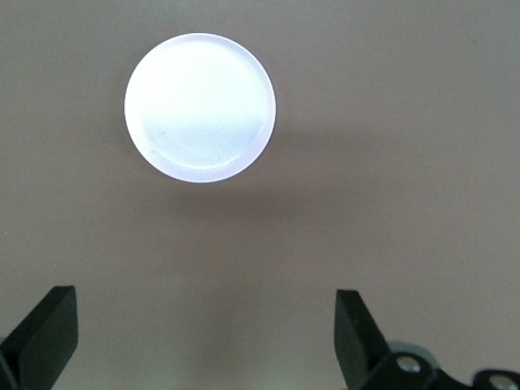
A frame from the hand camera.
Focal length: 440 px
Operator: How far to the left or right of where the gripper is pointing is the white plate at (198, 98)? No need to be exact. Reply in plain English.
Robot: Lining my fingers up with the white plate at (198, 98) takes a sideways move of 0.03 meters left.
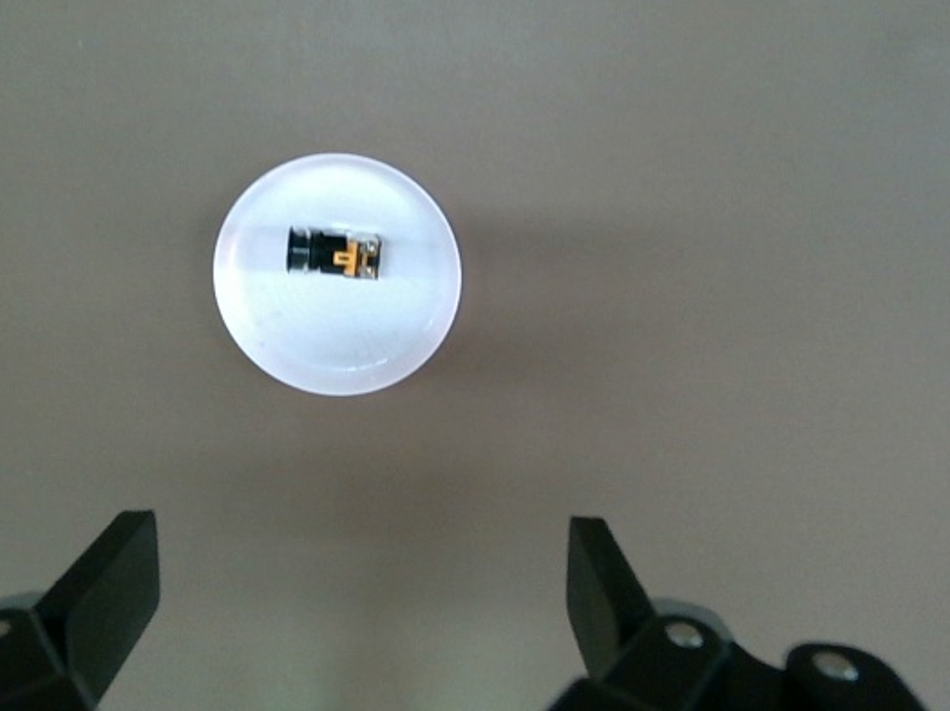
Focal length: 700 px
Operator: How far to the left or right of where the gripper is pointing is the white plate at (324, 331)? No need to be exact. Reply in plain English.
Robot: Lining my fingers up with the white plate at (324, 331) takes a sideways move of 0.06 meters left.
